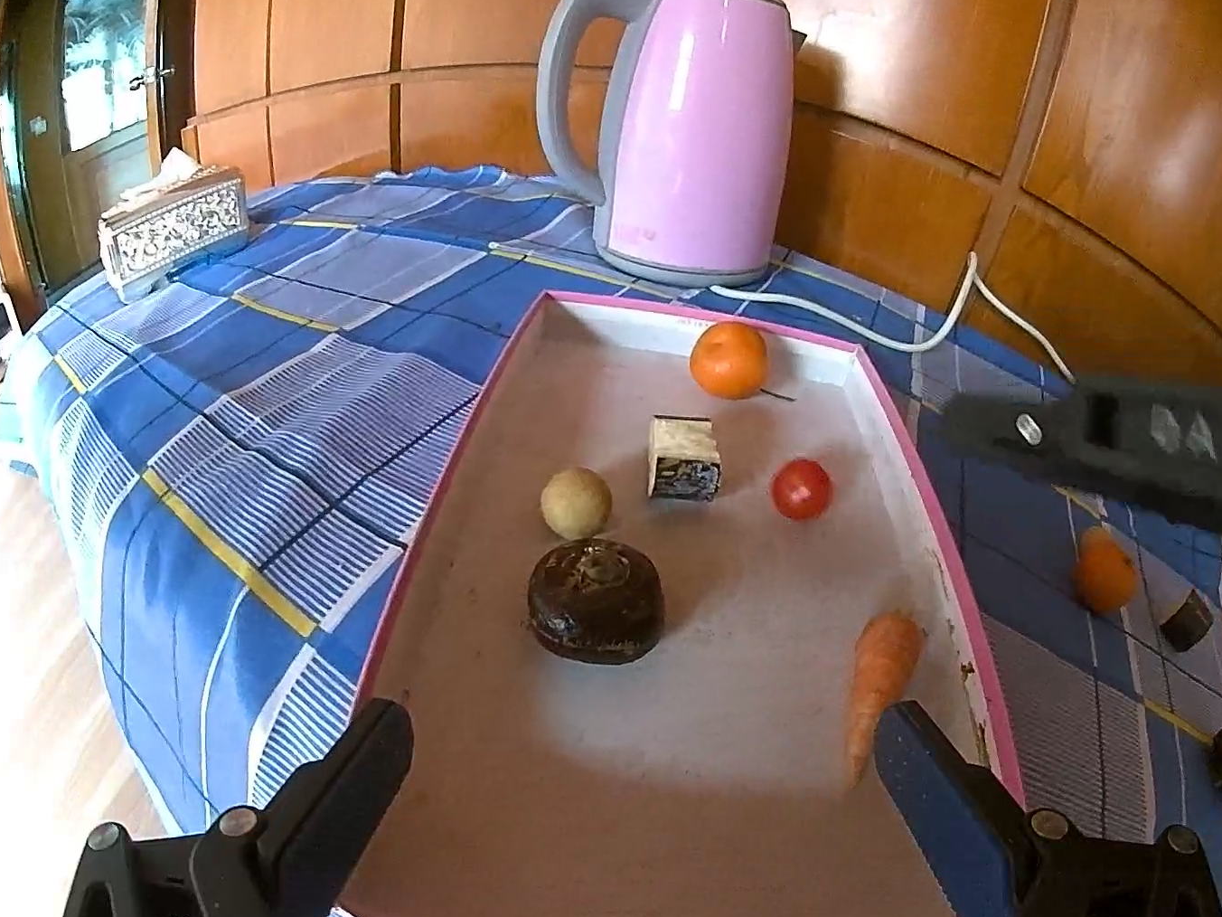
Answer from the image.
Input: Wider than 0.9 inches? I mean the dark brown round fruit at pixel x=593, y=596. (Y/N)
Output: Y
Input: What depth does the camera see the orange at pixel x=728, y=355 at? A rough figure will do.
Output: around 10 inches
